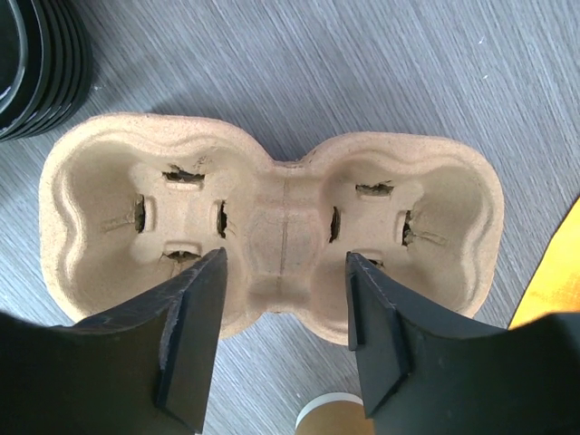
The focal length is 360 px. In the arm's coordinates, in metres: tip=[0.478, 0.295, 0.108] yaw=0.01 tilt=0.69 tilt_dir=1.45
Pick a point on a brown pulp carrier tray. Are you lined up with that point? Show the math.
Brown pulp carrier tray: at (146, 192)
Where the gripper would land if it went straight down: (282, 253)
Offset right in the picture: about -0.071 m
Offset up in the picture: about 0.022 m
Picture right, in the arm's axes = (cos(yaw), sin(yaw)) = (cos(0.01), sin(0.01)) = (1.000, 0.010)
Picture up, in the arm's axes = (-sin(yaw), cos(yaw)) = (-0.010, 1.000)
Move = offset right * picture right + offset up * picture up = -0.071 * (1.000, 0.010) + 0.022 * (-0.010, 1.000) = (-0.071, 0.021) m
Goal = tip + move = (0.478, 0.295) + (-0.071, 0.021) = (0.407, 0.316) m
Length of the move = sqrt((-0.071)^2 + 0.021^2) = 0.074 m
Lined up (within 0.02 m)? 0.074 >= 0.02, so no
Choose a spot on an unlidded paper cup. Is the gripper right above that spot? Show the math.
Unlidded paper cup: at (335, 412)
Where the gripper would land if it went straight down: (282, 253)
Offset right in the picture: about 0.045 m
Offset up in the picture: about -0.141 m
Picture right, in the arm's axes = (cos(yaw), sin(yaw)) = (cos(0.01), sin(0.01)) = (1.000, 0.010)
Picture up, in the arm's axes = (-sin(yaw), cos(yaw)) = (-0.010, 1.000)
Move = offset right * picture right + offset up * picture up = 0.045 * (1.000, 0.010) + (-0.141) * (-0.010, 1.000) = (0.046, -0.141) m
Goal = tip + move = (0.478, 0.295) + (0.046, -0.141) = (0.524, 0.154) m
Length of the move = sqrt(0.046^2 + (-0.141)^2) = 0.148 m
Lined up (within 0.02 m)? 0.148 >= 0.02, so no
